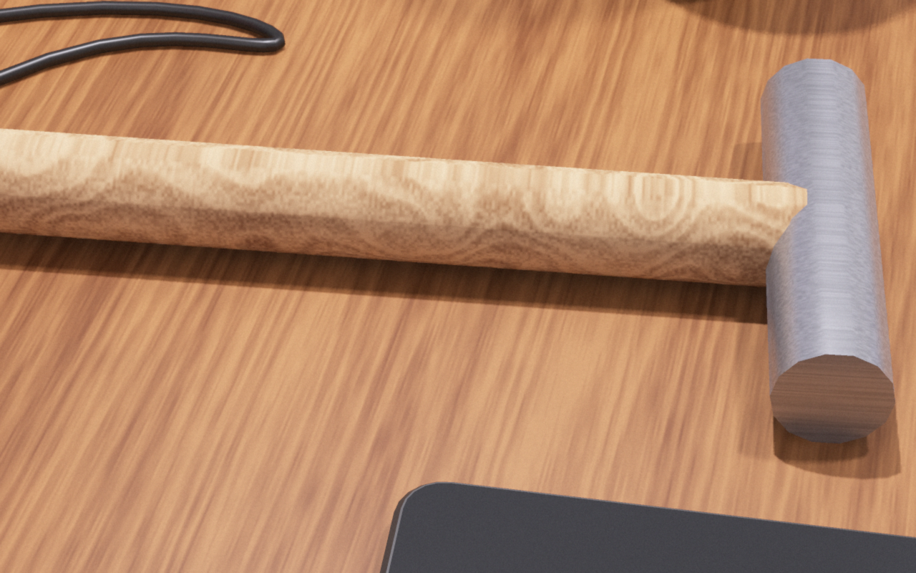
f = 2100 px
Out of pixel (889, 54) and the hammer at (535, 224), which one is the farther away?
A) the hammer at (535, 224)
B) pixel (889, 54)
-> B)
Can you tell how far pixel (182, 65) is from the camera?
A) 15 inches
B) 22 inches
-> B)
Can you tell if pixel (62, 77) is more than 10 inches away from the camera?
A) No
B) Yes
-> B)
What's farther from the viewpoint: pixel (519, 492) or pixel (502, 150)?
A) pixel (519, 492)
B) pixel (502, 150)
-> B)
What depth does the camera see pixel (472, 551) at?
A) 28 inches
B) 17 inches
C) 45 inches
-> B)
